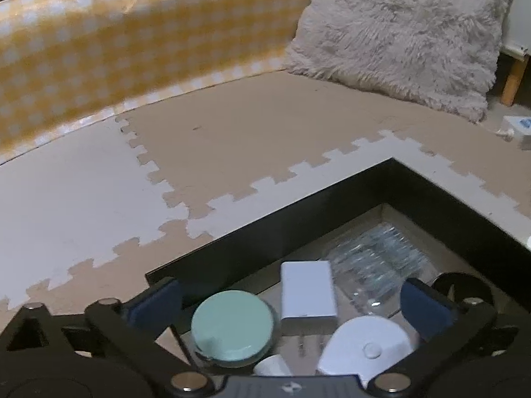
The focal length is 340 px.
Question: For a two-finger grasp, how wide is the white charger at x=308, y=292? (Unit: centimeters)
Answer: 3.4 centimeters.

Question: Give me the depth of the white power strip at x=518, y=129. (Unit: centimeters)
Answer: 43.0 centimeters.

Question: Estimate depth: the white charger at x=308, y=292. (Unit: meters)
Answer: 0.217 meters.

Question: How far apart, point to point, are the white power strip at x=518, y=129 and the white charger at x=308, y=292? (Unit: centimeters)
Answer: 42.9 centimeters.

